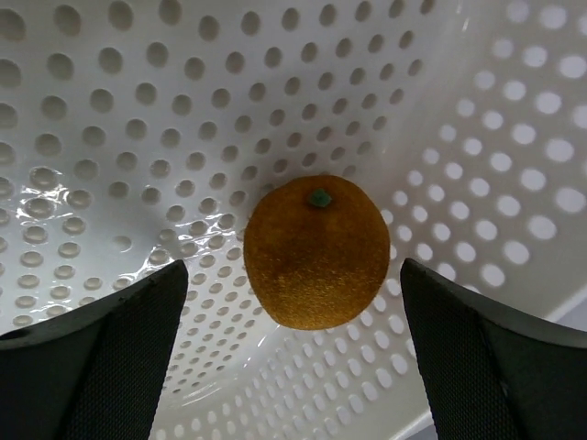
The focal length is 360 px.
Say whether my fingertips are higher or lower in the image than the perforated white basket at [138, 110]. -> In the image, the fingertips appear lower than the perforated white basket at [138, 110].
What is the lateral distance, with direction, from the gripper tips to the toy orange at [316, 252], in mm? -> 10 millimeters right, more or less.
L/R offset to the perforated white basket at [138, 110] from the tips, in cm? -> For the perforated white basket at [138, 110]: 4.7 centimeters left.
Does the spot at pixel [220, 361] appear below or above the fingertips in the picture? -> The spot at pixel [220, 361] appears below the fingertips in the picture.
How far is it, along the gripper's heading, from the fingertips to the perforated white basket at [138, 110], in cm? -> Still 1.6 centimeters.
